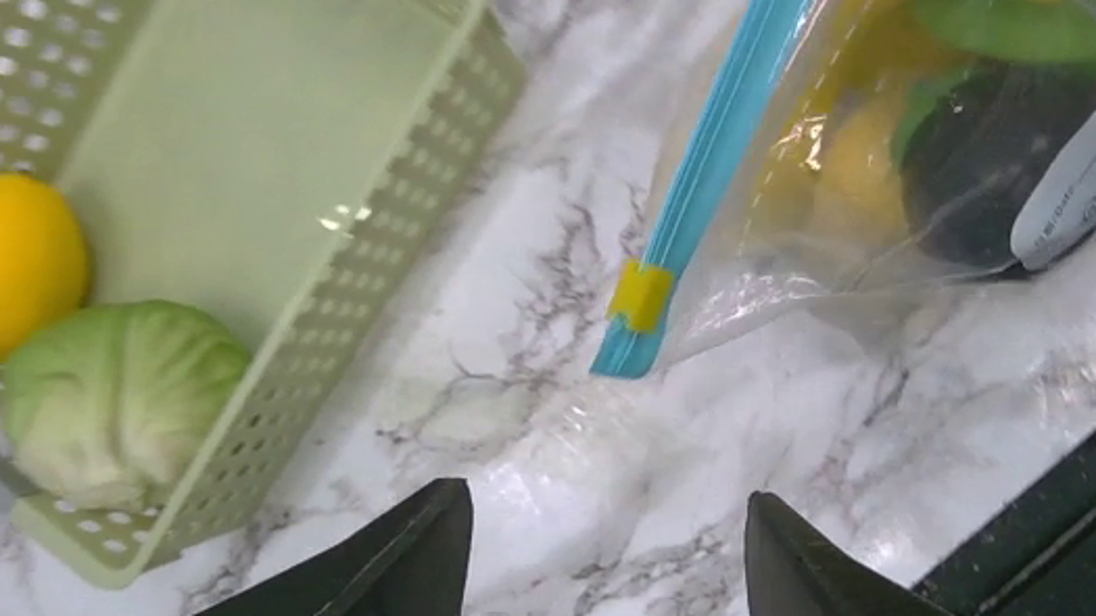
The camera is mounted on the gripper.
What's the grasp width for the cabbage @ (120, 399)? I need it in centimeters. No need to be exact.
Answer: Around 8 centimeters
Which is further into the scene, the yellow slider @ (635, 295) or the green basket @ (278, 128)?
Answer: The green basket
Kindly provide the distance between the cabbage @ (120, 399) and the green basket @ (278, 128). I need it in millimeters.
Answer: Around 158 millimeters
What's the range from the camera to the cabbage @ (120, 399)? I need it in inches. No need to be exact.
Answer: Around 13 inches
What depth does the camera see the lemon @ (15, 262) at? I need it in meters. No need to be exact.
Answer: Around 0.37 meters
